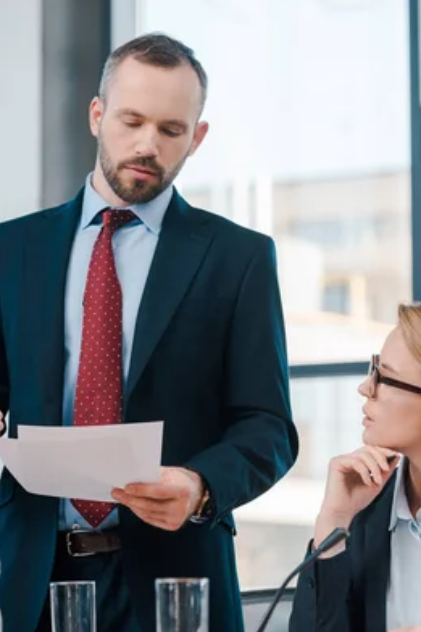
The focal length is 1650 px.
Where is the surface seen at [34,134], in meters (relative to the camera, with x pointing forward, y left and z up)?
(4.45, 0.47, 0.49)

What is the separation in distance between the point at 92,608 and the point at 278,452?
0.51 metres

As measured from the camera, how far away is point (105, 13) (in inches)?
188

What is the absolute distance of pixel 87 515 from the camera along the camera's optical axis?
257 centimetres

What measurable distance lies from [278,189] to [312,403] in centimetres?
61

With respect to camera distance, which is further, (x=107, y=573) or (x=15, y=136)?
(x=15, y=136)

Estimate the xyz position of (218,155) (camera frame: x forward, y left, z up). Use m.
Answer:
(4.61, -0.02, 0.45)

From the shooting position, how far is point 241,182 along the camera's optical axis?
458 cm

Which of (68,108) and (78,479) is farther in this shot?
(68,108)

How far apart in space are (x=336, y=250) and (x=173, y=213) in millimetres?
1686

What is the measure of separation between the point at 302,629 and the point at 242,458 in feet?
0.92

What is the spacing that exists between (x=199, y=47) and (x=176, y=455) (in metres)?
2.25

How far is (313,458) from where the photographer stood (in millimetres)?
4361

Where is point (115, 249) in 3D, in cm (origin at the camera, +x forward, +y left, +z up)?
(278, 16, 11)

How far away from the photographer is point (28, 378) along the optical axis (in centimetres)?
268

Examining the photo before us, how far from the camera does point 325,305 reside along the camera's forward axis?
4417 mm

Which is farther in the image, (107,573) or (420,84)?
(420,84)

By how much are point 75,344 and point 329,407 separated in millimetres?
1765

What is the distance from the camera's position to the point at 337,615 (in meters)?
2.53

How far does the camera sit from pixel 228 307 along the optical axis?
274 cm

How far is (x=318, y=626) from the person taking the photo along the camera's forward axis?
8.27ft
